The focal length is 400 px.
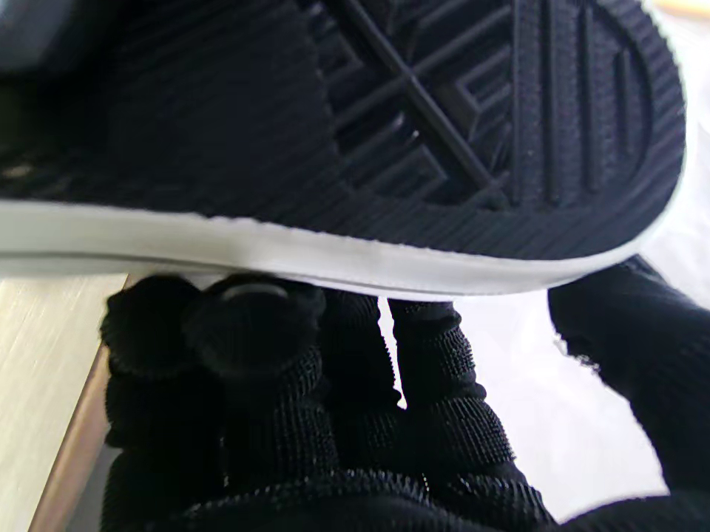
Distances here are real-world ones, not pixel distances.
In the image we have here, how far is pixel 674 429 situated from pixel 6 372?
1.364 ft

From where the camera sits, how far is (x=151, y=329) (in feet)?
0.222

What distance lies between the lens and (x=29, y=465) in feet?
1.183

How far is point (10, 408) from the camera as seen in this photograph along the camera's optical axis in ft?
1.071

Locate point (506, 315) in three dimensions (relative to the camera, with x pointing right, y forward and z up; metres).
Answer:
(0.202, 0.540, -0.066)

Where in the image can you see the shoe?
(389, 133)

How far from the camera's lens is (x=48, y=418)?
0.376m

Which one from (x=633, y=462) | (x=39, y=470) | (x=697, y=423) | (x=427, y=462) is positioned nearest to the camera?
(x=697, y=423)

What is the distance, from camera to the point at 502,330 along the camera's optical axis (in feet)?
1.747

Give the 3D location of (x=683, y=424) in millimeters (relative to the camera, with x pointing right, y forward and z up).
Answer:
(49, 60, -24)

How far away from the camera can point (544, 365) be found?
522 millimetres

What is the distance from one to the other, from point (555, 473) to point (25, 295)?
567 mm

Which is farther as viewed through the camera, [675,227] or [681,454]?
[675,227]

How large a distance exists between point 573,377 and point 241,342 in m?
0.563

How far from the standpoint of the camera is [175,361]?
0.226 feet

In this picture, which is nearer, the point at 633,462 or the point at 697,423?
the point at 697,423

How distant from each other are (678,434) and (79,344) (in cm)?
47.9

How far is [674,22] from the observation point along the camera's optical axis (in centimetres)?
75.9
